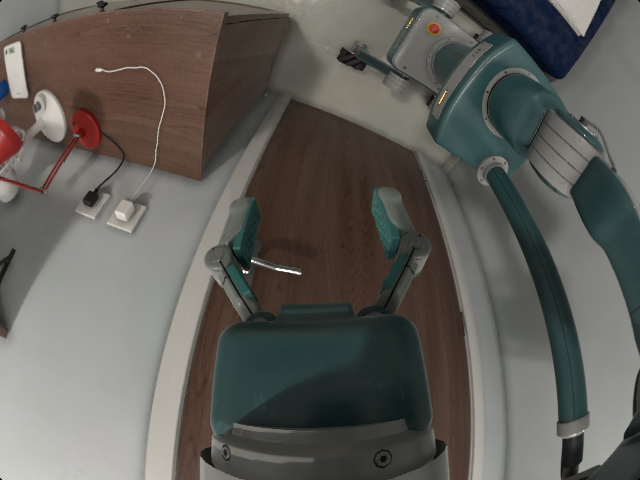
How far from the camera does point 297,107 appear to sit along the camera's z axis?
1.084 metres

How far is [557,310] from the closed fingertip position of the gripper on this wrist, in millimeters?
400

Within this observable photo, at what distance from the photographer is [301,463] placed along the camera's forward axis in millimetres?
29

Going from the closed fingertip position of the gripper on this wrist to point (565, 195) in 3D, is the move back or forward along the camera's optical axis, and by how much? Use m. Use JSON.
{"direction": "forward", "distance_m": 0.095}

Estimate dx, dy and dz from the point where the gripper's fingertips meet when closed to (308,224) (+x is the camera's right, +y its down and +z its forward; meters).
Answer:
(-0.030, -0.028, 0.560)

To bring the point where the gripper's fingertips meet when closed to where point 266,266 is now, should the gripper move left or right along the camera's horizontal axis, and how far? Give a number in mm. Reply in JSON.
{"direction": "left", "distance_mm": 109}

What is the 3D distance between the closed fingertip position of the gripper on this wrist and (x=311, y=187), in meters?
0.671

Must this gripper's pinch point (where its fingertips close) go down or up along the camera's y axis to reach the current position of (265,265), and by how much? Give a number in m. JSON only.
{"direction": "down", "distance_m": 0.069}

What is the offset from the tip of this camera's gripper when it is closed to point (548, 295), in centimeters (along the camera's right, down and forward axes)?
(36.4, 10.4, 13.1)

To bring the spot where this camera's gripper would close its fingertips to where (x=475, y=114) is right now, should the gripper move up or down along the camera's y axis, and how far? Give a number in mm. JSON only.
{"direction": "up", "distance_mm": 231}

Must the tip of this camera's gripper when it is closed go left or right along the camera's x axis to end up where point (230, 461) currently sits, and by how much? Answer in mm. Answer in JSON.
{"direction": "left", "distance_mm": 16}

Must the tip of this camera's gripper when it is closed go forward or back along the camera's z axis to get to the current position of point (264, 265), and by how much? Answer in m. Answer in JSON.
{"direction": "forward", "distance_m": 0.369}

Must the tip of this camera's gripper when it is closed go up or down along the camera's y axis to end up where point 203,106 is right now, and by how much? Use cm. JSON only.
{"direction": "up", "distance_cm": 27.6}

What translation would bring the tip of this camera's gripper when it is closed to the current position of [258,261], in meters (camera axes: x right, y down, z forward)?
(-0.125, 0.061, 0.366)

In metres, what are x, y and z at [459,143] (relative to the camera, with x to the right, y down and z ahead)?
(0.294, -0.203, 0.418)

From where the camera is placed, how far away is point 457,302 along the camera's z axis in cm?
74.3

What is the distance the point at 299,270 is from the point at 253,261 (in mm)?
101

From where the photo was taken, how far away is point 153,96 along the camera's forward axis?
39.1cm
